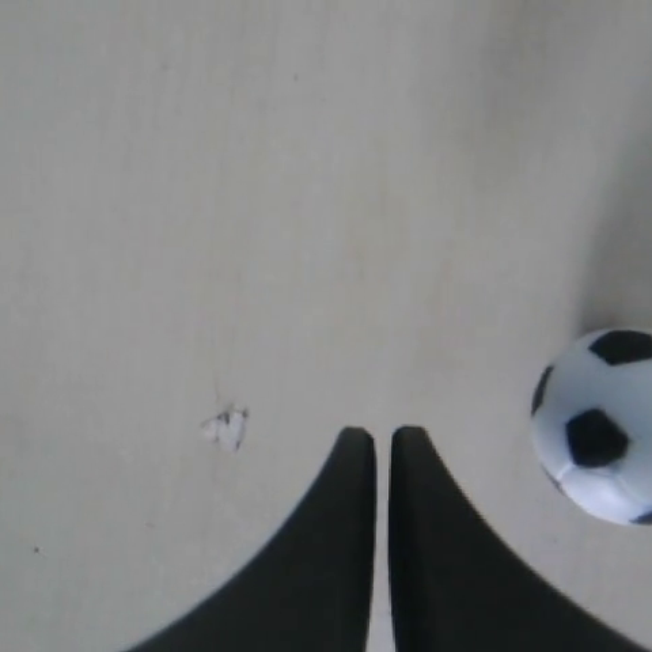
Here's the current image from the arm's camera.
Q1. If I wanted my jaws lined up with the soccer ball, how far would I slide sideways? Roughly is fine. Reply in plain English.
A1. Roughly 0.04 meters right for the soccer ball.

Q2. wrist cam says up or down from the gripper's centerline for the soccer ball? Reply in plain English.
A2. The answer is up.

Q3. What depth does the camera see the soccer ball at? Roughly is fine. Reply in plain English.
A3. 0.11 meters or so.

